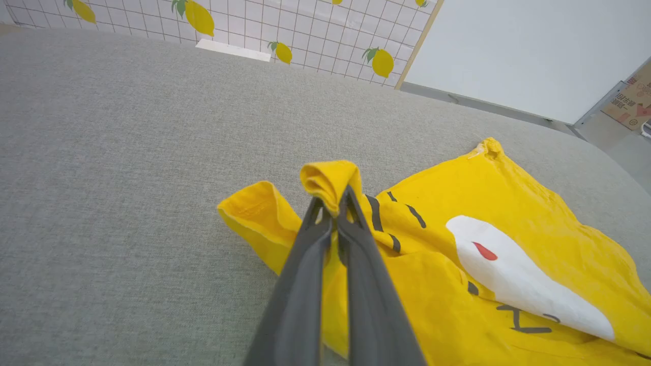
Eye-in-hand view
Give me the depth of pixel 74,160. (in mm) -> 175
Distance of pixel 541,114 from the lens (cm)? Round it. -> 129
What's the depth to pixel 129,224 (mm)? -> 157
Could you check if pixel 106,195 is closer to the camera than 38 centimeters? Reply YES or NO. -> YES
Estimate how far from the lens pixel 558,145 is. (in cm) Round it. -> 43
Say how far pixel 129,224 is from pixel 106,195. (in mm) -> 30
